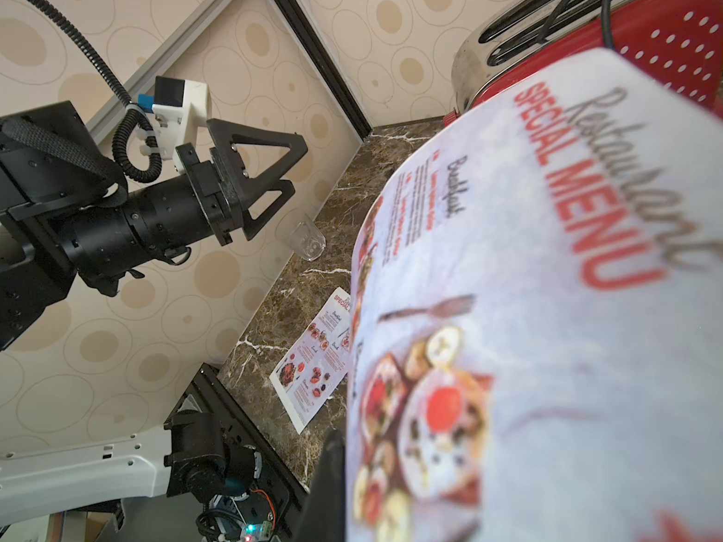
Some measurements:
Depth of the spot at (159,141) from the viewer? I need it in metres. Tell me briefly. The camera is separated from the spot at (159,141) by 0.278 metres.
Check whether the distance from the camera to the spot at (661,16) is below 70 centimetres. yes
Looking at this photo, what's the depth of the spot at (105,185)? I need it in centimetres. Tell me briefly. In this image, the depth of the spot at (105,185) is roughly 23.1 centimetres.
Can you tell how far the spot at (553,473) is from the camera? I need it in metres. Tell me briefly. Seen from the camera, the spot at (553,473) lies at a depth of 0.045 metres.
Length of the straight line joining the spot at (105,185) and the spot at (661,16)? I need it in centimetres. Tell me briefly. The estimated distance from the spot at (661,16) to the spot at (105,185) is 51.1 centimetres.
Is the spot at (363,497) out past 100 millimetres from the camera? no
